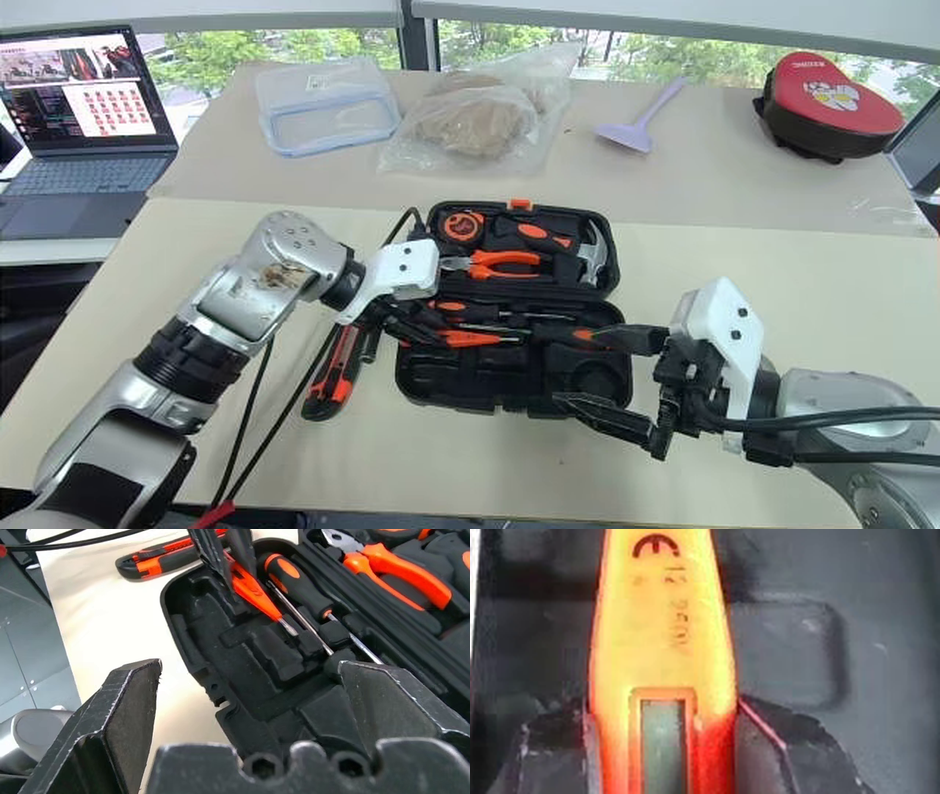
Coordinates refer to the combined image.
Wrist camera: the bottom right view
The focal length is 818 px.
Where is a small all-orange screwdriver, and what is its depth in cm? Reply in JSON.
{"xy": [659, 721], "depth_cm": 8.8}
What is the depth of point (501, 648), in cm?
12.3
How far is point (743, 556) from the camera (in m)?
0.126
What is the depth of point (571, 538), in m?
0.126
